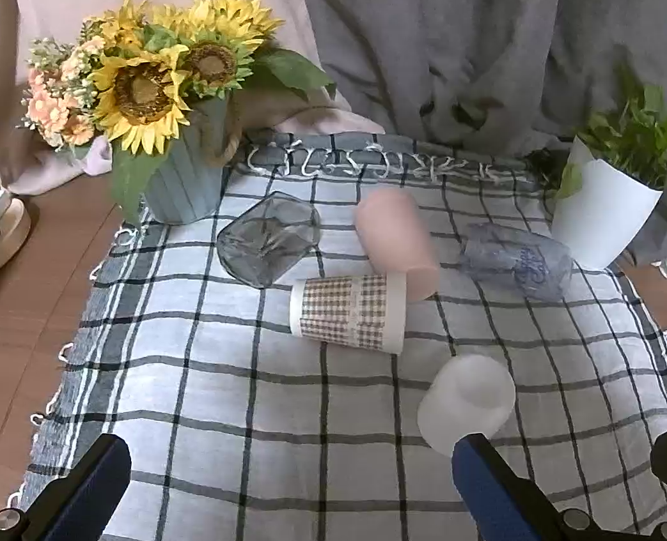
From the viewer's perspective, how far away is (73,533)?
0.184 ft

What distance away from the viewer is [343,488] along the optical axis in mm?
252

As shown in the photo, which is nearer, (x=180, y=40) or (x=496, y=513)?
(x=496, y=513)

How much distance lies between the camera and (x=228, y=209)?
0.486 m

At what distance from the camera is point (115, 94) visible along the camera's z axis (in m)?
0.270

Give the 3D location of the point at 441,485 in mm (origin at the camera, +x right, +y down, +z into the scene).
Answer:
(86, 158, 258)

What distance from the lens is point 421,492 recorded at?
25.3cm

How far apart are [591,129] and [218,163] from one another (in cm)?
43.2

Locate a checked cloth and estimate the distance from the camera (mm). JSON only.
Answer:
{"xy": [232, 403], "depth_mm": 295}

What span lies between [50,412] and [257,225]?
0.871ft

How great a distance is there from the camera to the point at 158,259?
1.344 ft

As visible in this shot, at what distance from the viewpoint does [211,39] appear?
295 mm

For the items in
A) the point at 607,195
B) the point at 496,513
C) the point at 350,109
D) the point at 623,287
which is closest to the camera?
the point at 496,513

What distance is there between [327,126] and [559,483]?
21.42 inches

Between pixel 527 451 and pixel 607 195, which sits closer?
pixel 527 451

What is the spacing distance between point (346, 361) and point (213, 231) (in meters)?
0.231

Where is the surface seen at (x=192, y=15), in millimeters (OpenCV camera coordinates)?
(-133, -270, 324)

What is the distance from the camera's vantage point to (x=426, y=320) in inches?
14.65
